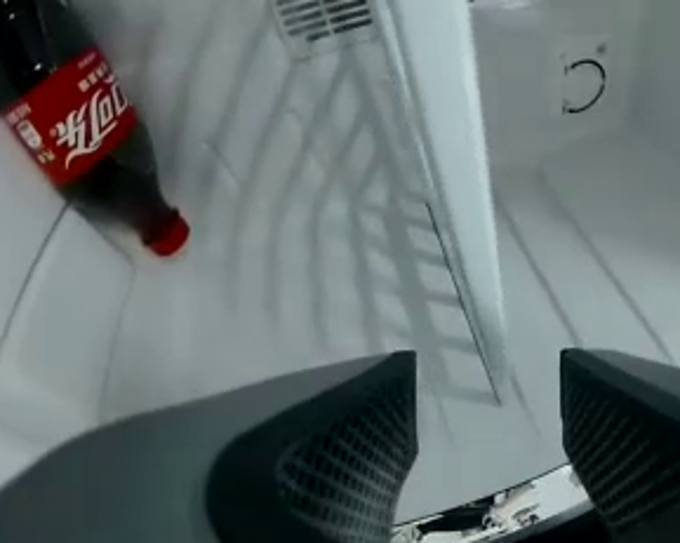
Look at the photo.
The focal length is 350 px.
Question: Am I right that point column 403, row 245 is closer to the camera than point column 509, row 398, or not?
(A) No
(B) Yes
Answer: (A)

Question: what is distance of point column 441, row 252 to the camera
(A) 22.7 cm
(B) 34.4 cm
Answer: (A)

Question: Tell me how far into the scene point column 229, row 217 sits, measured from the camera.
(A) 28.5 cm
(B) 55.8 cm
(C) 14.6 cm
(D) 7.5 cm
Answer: (A)

